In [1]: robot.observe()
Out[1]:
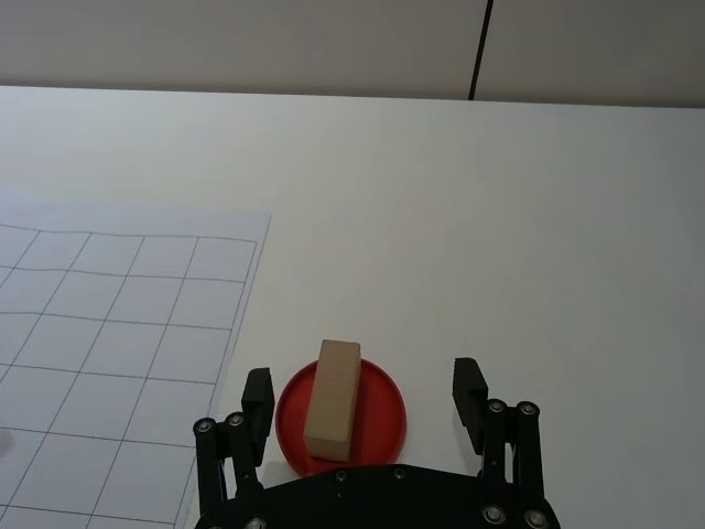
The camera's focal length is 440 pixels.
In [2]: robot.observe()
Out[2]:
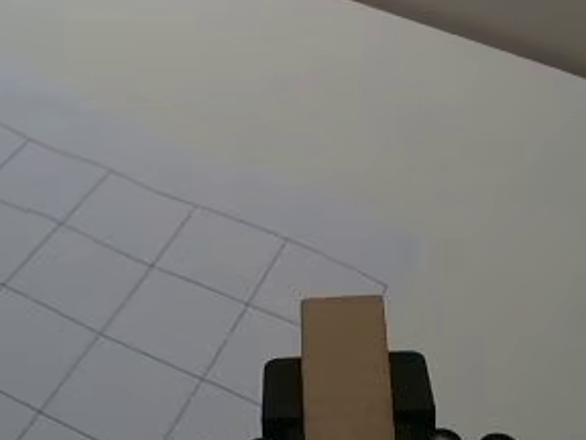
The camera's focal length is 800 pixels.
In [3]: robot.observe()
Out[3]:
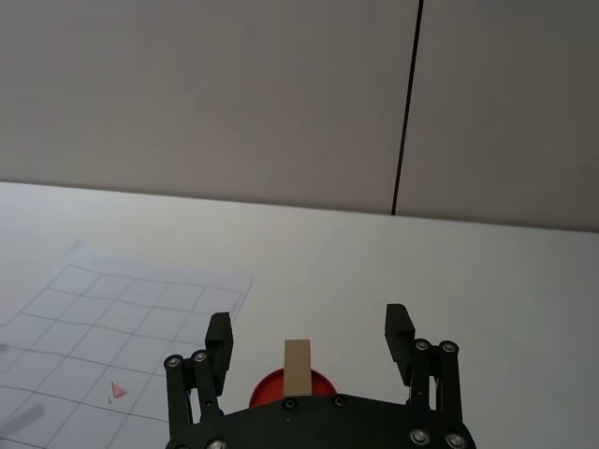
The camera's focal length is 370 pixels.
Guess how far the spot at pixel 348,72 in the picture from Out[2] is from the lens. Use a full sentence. Looking through the camera, the spot at pixel 348,72 in the picture from Out[2] is about 38.7 centimetres away.
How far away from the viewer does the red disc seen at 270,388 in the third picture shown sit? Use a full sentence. In camera coordinates, the red disc seen at 270,388 in the third picture shown has a depth of 27.8 centimetres.
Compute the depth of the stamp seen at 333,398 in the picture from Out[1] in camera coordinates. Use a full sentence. The depth at the stamp seen at 333,398 in the picture from Out[1] is 19.6 centimetres.
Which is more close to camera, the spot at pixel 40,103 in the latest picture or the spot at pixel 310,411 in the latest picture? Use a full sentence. When the spot at pixel 40,103 in the latest picture and the spot at pixel 310,411 in the latest picture are compared by distance to the camera, the closer is the spot at pixel 310,411 in the latest picture.
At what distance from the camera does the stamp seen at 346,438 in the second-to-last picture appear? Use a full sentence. Looking through the camera, the stamp seen at 346,438 in the second-to-last picture is about 16.4 centimetres away.
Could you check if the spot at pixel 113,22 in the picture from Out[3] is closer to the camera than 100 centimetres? Yes
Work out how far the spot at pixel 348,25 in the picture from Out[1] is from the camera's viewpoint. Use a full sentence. The photo places the spot at pixel 348,25 in the picture from Out[1] at a depth of 35.2 centimetres.
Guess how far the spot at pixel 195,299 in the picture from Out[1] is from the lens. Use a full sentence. Seen from the camera, the spot at pixel 195,299 in the picture from Out[1] lies at a depth of 27.7 centimetres.
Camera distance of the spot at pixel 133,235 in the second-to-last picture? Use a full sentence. The depth of the spot at pixel 133,235 in the second-to-last picture is 31.6 centimetres.
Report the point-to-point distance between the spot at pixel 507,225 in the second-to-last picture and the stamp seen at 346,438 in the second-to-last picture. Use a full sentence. In the real scene, the spot at pixel 507,225 in the second-to-last picture and the stamp seen at 346,438 in the second-to-last picture are separated by 19.6 centimetres, point to point.
